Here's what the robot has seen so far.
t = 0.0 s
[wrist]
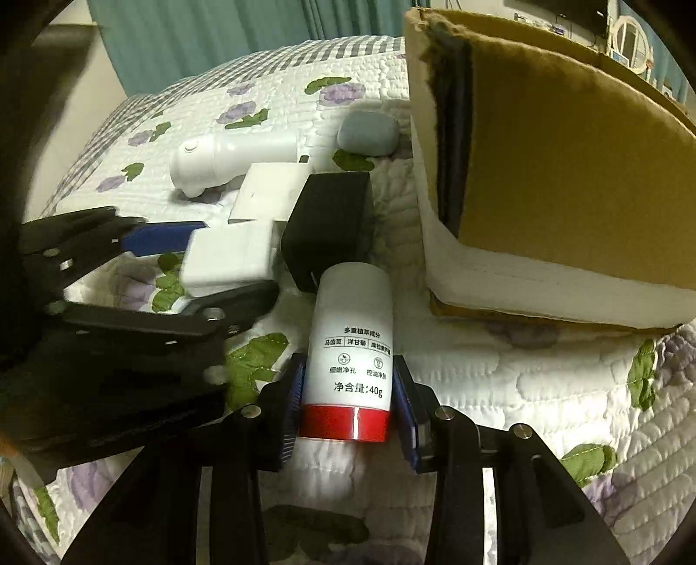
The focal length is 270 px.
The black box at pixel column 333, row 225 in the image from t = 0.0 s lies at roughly 12cm from the camera.
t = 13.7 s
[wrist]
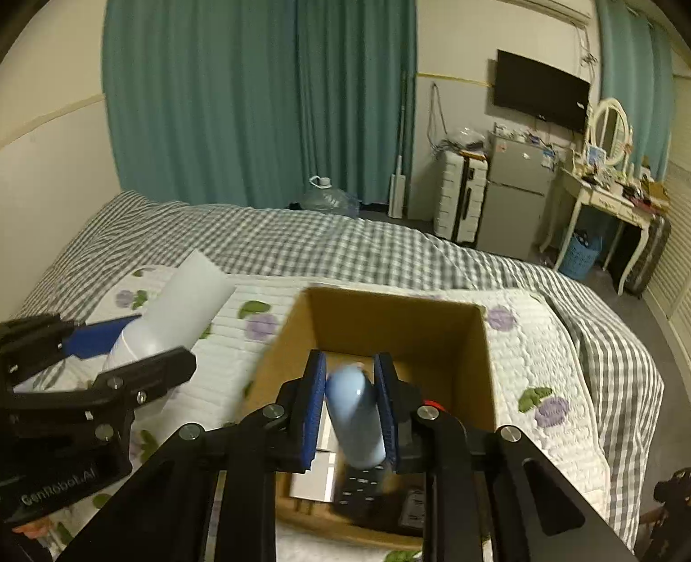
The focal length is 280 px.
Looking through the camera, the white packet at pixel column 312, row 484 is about 21cm away.
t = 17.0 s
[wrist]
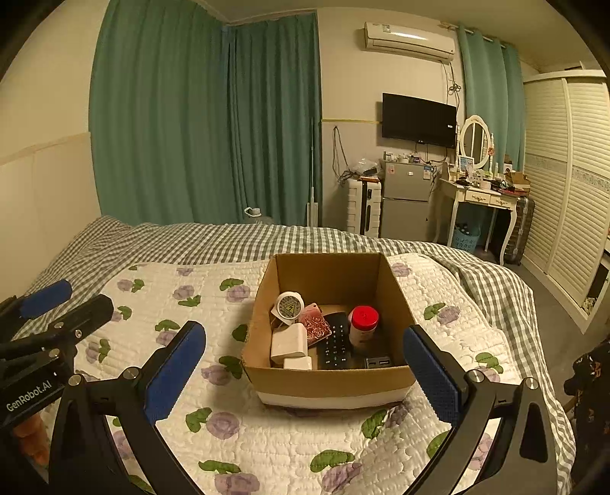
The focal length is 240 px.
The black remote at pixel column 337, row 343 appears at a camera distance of 33cm.
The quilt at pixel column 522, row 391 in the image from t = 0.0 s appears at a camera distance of 9cm.
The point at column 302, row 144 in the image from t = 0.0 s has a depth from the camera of 20cm.
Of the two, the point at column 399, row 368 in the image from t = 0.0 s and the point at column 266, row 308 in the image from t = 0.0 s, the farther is the point at column 266, row 308 in the image from t = 0.0 s.
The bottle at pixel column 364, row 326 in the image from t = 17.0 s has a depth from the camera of 29cm.
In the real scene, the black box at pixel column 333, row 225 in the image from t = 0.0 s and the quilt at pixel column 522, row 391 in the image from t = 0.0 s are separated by 11cm, point to point.
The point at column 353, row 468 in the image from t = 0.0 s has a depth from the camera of 9cm.
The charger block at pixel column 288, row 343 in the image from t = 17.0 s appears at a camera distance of 31cm.
